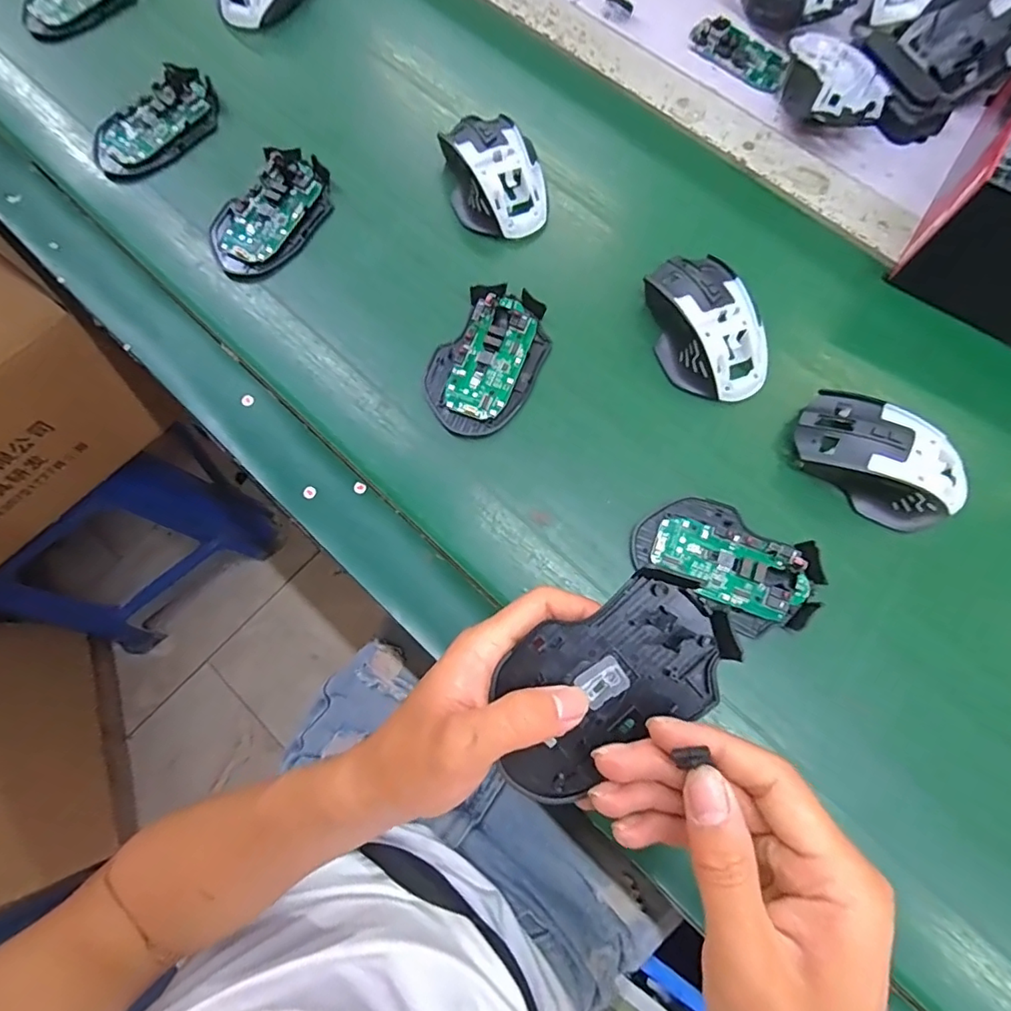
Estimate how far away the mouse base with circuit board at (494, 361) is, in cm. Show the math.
Edge pixels: (527, 291), (447, 431)
Real span ~ 11.7 cm
Apparent span = sqrt((527 - 447)**2 + (431 - 291)**2) = 161 px
Focal length ~ 530 px
Distance from the camera = focal length * real span / apparent span = 530 * 11.7 / 161 = 38.5 cm
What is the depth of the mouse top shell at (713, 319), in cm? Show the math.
Edge pixels: (708, 254), (708, 399)
Real span ~ 10.4 cm
Apparent span = 399 - 254 = 145 px
Distance from the camera = focal length * real span / apparent span = 530 * 10.4 / 145 = 38.0 cm
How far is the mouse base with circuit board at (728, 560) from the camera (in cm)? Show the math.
Edge pixels: (633, 530), (819, 610)
Real span ~ 13.0 cm
Apparent span = sqrt((819 - 633)**2 + (610 - 530)**2) = 202 px
Distance from the camera = focal length * real span / apparent span = 530 * 13.0 / 202 = 34.1 cm
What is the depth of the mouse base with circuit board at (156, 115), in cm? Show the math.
Edge pixels: (105, 176), (208, 78)
Real span ~ 12.0 cm
Apparent span = sqrt((208 - 105)**2 + (176 - 78)**2) = 142 px
Distance from the camera = focal length * real span / apparent span = 530 * 12.0 / 142 = 44.8 cm
